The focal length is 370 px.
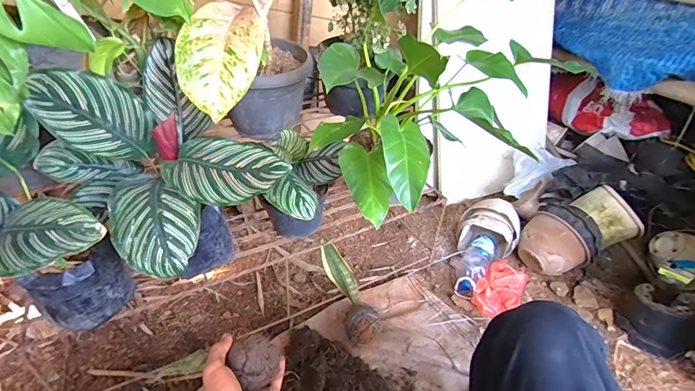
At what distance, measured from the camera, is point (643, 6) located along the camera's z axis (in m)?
1.295

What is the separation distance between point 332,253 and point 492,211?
56.1cm

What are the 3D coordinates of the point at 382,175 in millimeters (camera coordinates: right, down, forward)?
(67, -39, 716)

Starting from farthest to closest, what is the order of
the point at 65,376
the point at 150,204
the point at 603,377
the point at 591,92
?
the point at 591,92 > the point at 65,376 > the point at 150,204 > the point at 603,377

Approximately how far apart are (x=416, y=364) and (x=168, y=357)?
0.633 m

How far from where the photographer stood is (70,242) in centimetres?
51.7

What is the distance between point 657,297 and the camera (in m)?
0.954

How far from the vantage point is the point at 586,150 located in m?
1.504

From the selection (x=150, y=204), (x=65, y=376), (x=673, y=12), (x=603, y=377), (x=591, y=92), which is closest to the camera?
(x=603, y=377)

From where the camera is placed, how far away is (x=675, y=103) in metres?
1.362

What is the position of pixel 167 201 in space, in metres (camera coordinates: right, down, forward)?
(-0.288, 0.010, 0.594)

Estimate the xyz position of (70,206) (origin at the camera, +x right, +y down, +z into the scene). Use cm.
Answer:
(-40.6, 1.5, 54.4)

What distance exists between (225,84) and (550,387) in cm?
61.5

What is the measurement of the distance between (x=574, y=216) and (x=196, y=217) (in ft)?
3.703

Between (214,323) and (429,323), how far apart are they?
1.996 ft

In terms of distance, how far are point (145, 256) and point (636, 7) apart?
1711 millimetres

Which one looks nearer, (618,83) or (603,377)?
(603,377)

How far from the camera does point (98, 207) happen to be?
65.5 centimetres

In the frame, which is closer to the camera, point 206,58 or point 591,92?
point 206,58

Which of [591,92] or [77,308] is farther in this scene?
[591,92]

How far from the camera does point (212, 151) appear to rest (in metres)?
0.638

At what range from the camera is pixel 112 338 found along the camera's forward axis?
1.008 meters

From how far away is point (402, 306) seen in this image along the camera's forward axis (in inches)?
43.39
